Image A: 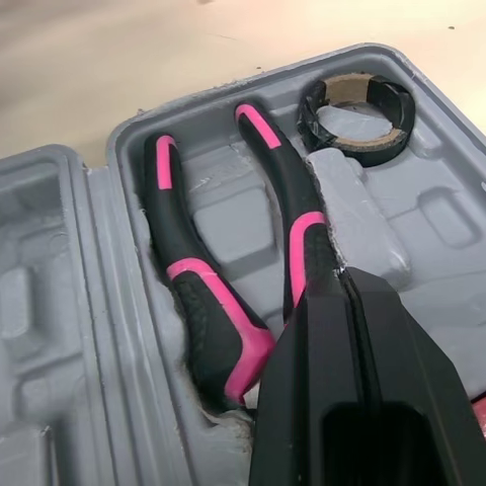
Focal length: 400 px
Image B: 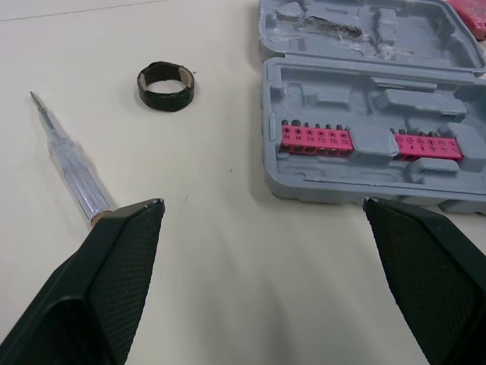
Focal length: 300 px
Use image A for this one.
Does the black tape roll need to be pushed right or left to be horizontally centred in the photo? Left.
